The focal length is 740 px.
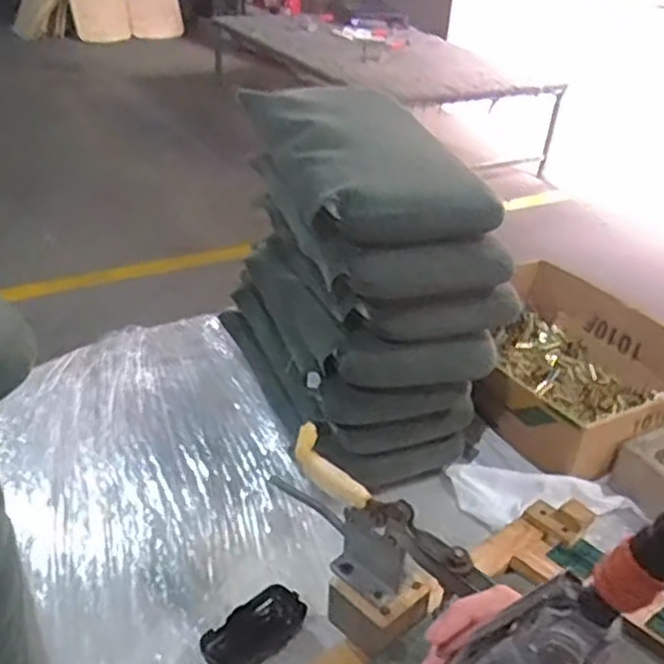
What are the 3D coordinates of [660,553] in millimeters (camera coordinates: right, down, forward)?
(143, 97, 320)

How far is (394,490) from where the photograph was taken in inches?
36.89

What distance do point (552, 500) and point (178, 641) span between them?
18.12 inches

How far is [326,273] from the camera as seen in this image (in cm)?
81.4

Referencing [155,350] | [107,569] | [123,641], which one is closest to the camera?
[123,641]

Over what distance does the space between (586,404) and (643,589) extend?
78.9 centimetres

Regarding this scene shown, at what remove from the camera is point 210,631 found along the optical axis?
722mm

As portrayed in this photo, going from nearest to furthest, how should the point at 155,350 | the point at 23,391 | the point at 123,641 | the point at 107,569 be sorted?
the point at 123,641 → the point at 107,569 → the point at 23,391 → the point at 155,350

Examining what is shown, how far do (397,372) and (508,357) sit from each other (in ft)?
1.282

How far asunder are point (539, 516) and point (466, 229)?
1.078ft

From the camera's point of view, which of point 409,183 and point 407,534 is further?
point 409,183

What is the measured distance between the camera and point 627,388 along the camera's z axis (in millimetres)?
1086

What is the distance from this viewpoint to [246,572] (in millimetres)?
808

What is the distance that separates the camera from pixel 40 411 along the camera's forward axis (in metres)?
1.021

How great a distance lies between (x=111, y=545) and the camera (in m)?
0.822

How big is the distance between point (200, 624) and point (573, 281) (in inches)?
31.08

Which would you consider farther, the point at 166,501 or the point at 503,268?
the point at 166,501

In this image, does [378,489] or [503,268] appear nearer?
[503,268]

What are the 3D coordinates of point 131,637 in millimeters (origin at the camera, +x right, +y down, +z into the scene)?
(-198, 301, 726)

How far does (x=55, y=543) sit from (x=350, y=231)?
46.9 centimetres

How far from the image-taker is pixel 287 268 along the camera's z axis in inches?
38.60

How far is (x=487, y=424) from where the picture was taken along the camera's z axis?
1.023 metres

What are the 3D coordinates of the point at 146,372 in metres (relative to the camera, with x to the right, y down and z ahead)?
(-0.281, 0.062, 1.125)
